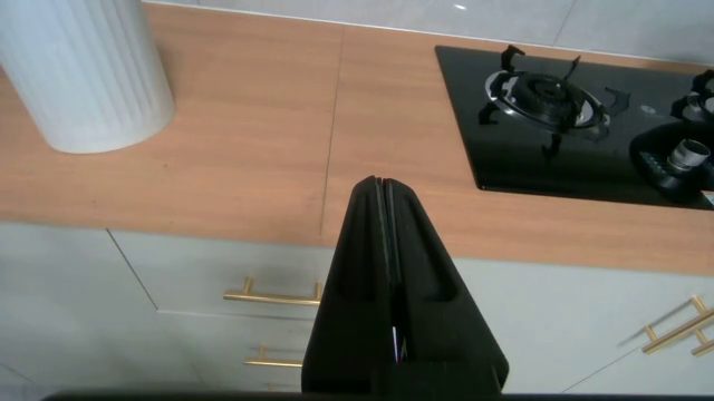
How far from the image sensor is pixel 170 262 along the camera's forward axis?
1.339 ft

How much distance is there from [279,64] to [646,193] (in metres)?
0.555

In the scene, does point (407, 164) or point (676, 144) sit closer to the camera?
point (407, 164)

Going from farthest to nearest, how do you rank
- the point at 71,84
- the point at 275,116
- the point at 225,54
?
the point at 225,54
the point at 275,116
the point at 71,84

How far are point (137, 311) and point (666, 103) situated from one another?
0.928 metres

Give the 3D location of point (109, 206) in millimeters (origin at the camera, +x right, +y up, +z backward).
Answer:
(-244, -4, -364)

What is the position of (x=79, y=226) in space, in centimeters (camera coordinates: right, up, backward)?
(-26.4, -2.3, -35.1)

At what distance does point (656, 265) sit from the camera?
388mm

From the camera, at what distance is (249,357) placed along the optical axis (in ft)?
2.171

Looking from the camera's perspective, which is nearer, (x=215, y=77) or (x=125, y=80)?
(x=125, y=80)

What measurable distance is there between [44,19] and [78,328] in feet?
1.564

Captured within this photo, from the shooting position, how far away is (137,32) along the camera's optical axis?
393 millimetres

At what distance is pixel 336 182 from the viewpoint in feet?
1.368

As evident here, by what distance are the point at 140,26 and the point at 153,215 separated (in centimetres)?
21.0

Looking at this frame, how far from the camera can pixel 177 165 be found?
413 mm

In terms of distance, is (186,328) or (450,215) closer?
(450,215)

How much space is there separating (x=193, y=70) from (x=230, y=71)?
54mm

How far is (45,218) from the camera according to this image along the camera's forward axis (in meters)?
0.346

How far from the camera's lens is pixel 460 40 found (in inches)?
28.99

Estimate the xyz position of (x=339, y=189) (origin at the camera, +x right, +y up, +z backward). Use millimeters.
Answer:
(-17, 14, -409)

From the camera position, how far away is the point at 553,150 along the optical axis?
497mm

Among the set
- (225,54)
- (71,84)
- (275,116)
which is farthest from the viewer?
(225,54)

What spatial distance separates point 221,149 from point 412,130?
249 millimetres
